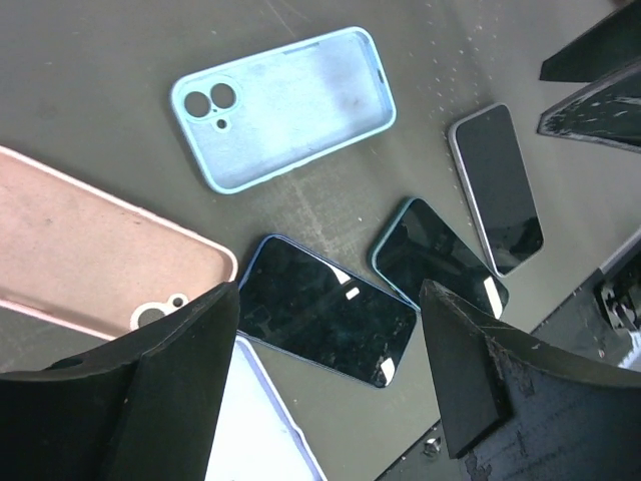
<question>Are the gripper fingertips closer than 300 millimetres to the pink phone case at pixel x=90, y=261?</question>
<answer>Yes.</answer>
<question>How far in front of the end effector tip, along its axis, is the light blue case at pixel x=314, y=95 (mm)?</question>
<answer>177</answer>
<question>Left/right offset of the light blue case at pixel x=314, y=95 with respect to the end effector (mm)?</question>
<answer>left by 10</answer>
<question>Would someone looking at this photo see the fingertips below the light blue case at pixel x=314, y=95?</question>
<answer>Yes.</answer>
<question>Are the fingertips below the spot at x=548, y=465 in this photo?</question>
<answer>No.</answer>
